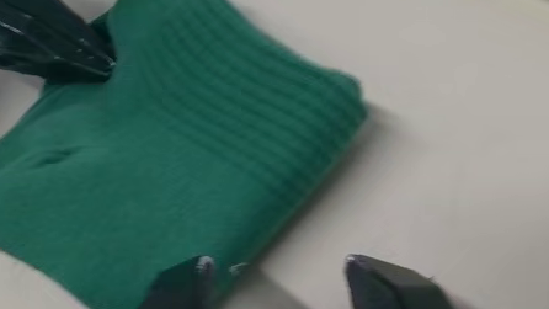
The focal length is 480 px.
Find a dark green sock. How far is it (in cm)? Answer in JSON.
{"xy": [147, 170], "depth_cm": 13.4}
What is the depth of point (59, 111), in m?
0.16
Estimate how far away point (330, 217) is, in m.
0.12
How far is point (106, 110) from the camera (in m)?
0.15
